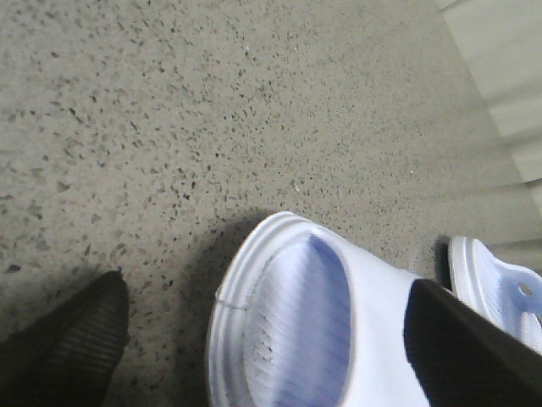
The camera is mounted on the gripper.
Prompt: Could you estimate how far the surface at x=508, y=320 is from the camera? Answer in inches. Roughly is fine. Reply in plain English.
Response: Roughly 17 inches from the viewpoint.

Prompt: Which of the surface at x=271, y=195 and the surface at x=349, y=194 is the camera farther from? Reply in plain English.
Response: The surface at x=349, y=194 is further.

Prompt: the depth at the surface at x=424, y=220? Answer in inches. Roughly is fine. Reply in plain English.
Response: 14 inches.

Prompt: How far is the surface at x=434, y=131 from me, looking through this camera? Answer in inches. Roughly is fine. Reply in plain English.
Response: Roughly 17 inches.

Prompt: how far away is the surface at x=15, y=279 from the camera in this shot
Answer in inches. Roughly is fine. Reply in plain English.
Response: The surface at x=15, y=279 sits about 4 inches away.

